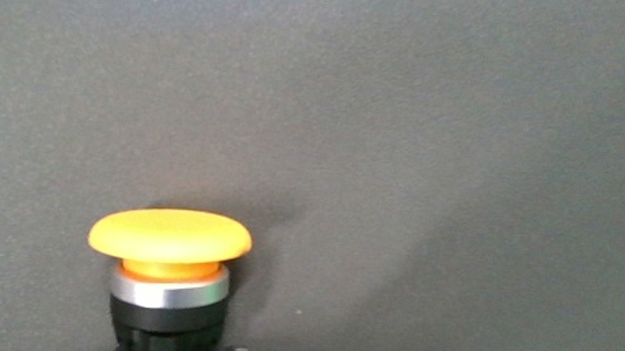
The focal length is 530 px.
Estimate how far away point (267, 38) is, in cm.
14.3
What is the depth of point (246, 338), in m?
0.16
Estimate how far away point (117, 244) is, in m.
0.12
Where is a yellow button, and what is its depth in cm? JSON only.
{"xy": [159, 243], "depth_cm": 11.7}
